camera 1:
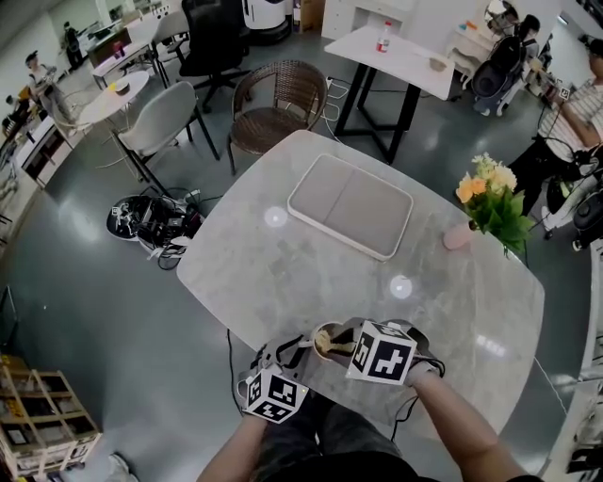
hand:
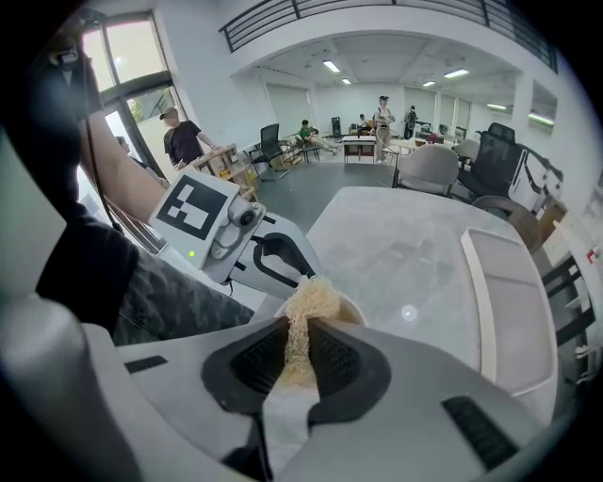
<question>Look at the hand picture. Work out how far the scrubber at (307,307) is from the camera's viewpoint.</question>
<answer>roughly 0.4 ft</answer>
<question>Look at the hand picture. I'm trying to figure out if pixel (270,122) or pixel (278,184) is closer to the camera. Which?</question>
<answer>pixel (278,184)</answer>
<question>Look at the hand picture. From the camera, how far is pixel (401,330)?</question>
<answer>roughly 0.5 ft</answer>
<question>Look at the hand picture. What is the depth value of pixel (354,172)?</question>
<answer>roughly 6.7 ft</answer>
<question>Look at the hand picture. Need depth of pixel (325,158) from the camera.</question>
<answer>roughly 9.3 ft</answer>
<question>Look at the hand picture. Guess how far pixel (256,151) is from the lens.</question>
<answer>roughly 7.3 ft</answer>
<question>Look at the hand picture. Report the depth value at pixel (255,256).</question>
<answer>roughly 0.5 ft</answer>
